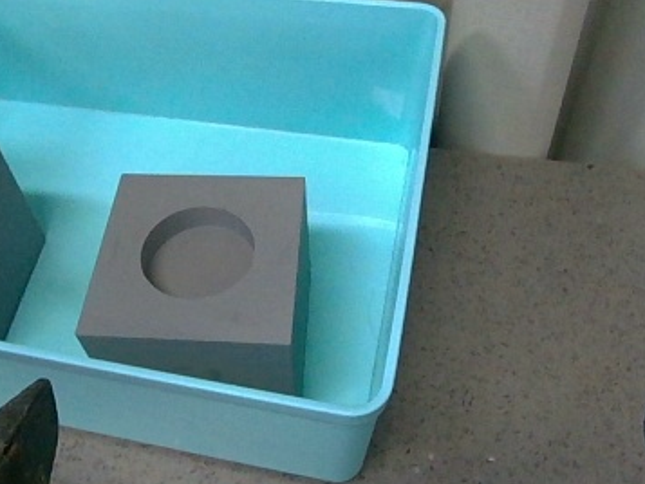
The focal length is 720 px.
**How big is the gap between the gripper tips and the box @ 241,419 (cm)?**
About 18.6 centimeters.

